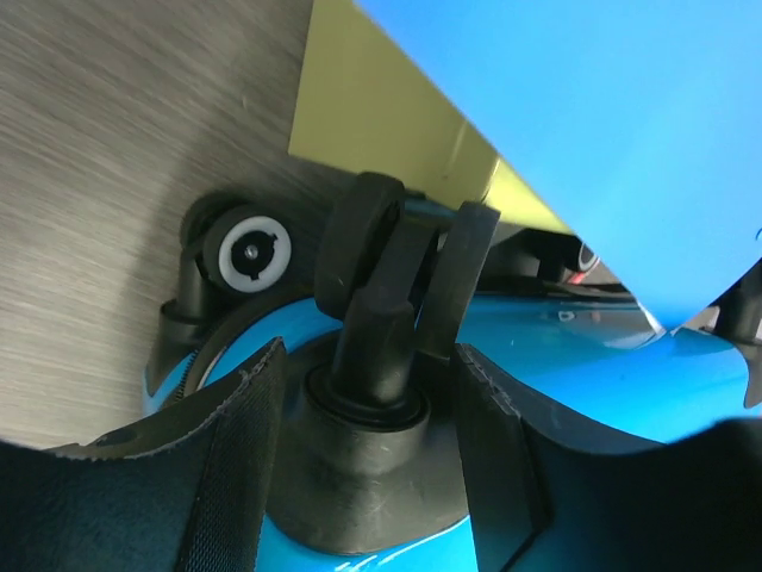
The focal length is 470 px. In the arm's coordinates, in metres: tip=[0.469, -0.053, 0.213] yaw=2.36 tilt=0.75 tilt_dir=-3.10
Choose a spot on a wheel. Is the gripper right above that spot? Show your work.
Wheel: at (247, 244)
Spot straight below the gripper: (371, 345)
Error right in the image ≈ 0.006 m, after correcting for the viewing angle (in raw pixels, the point is left of the landing spot)
Error up in the image ≈ 0.000 m
Image right, in the arm's axes = (cos(yaw), sin(yaw)) = (cos(2.36), sin(2.36)) = (-0.710, 0.704)
Image up, in the arm's axes = (-sin(yaw), cos(yaw)) = (-0.704, -0.710)
Move = error right × image right + error up × image up = 0.006 × (-0.710, 0.704) + 0.000 × (-0.704, -0.710) = (-0.004, 0.004) m
New position = tip + move = (0.469, -0.053) + (-0.004, 0.004) = (0.465, -0.049) m
Distance to move = √((-0.004)² + 0.004²) = 0.006 m
Lined up (within 0.02 m)? 0.006 < 0.02, so yes
